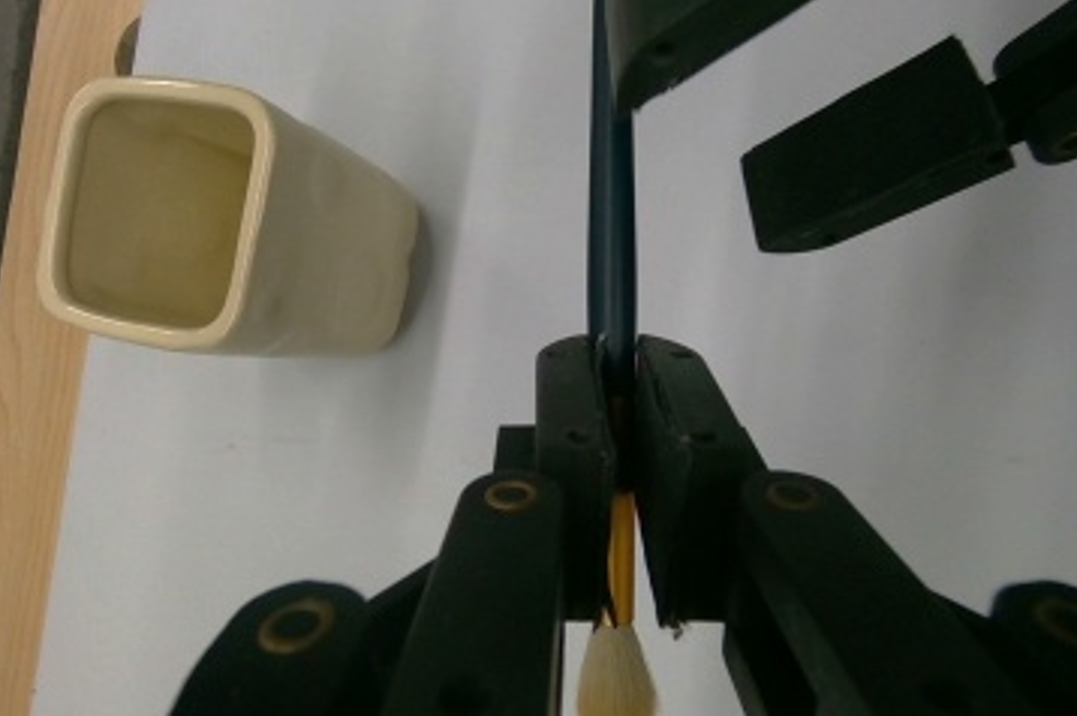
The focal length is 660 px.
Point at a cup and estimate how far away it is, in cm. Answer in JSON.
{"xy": [263, 284], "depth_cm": 19.5}
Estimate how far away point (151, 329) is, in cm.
19.6
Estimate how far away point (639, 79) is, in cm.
7.2
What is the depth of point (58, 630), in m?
0.34
